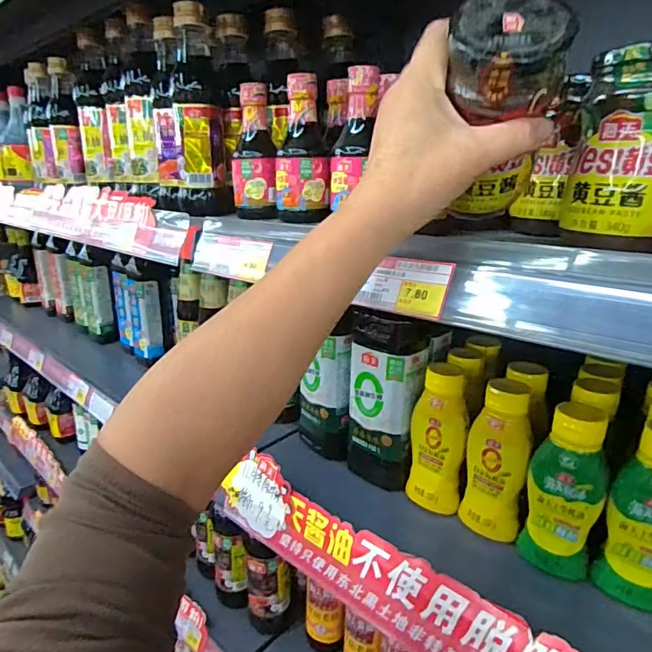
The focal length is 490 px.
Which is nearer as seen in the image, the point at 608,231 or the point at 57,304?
the point at 608,231

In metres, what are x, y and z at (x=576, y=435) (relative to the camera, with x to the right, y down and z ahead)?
(0.210, 0.093, 0.419)

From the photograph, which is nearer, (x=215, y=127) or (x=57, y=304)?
(x=215, y=127)

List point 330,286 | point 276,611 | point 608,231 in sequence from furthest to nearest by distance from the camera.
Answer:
point 276,611, point 608,231, point 330,286

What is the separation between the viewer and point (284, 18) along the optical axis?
614mm

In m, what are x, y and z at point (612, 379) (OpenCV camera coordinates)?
(0.280, 0.053, 0.492)

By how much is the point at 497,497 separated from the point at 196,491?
0.337 metres

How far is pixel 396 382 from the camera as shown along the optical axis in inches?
20.74

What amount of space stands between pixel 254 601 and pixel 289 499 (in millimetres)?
350

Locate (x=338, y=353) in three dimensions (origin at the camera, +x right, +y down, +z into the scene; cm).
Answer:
(1.4, 3.3, 58.5)

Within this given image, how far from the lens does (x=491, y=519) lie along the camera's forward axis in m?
0.492

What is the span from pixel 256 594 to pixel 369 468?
1.132 ft

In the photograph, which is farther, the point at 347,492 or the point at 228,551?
the point at 228,551

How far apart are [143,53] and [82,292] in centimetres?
56.7

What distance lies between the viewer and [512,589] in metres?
0.473

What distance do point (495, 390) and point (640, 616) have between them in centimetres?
21.6

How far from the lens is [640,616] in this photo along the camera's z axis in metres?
0.416

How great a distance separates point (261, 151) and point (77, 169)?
49.2cm

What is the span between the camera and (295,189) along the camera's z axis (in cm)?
53.0

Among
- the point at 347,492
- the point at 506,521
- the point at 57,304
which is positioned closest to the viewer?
the point at 506,521

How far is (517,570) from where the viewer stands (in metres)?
0.478

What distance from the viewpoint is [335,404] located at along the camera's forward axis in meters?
0.603

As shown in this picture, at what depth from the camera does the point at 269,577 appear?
741 millimetres
